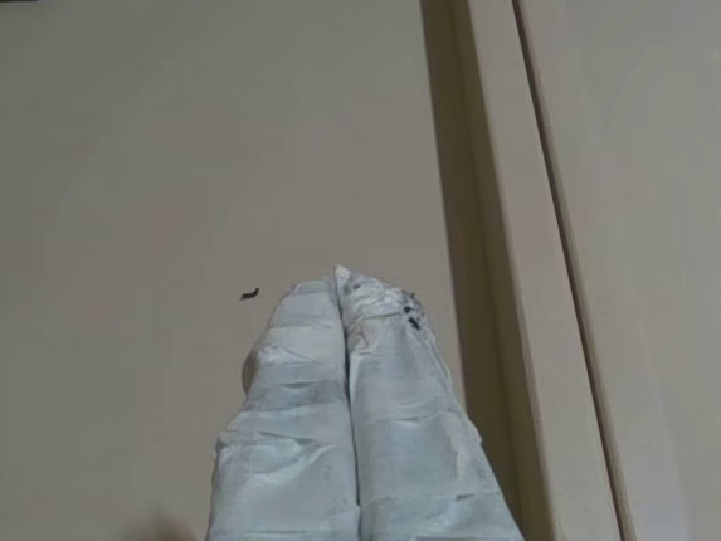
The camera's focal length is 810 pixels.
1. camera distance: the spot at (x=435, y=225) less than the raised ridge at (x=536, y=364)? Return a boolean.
false
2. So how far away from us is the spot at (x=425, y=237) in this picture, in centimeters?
about 26.3 cm
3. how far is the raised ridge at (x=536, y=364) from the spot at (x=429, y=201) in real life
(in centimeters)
about 8.2 cm
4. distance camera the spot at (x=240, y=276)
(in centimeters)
about 25.3 cm
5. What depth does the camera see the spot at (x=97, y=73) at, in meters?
about 0.305 m
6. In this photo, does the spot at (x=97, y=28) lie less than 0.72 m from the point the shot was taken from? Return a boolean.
true
